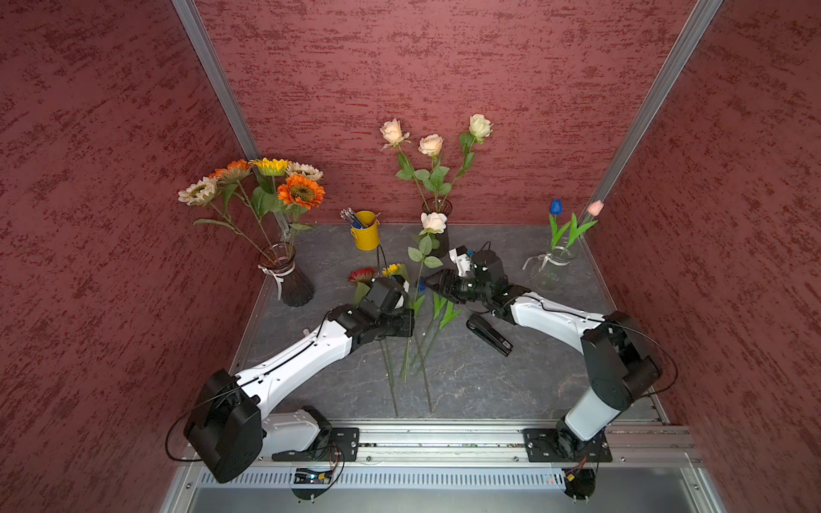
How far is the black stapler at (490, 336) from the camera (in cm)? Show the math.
Opposite edges: (469, 318), (511, 353)
Physical span ~ 15.2 cm
Apparent span = sqrt((511 - 469)**2 + (353 - 318)**2) = 55 px
Focal length ~ 310 px
Depth = focal length * physical span / apparent span = 310 * 15.2 / 55 = 85.7 cm
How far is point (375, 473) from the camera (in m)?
0.722
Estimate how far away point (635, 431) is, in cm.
79.2
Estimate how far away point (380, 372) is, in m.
0.870
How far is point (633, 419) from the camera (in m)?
0.807
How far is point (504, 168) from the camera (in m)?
1.065
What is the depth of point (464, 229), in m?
1.234
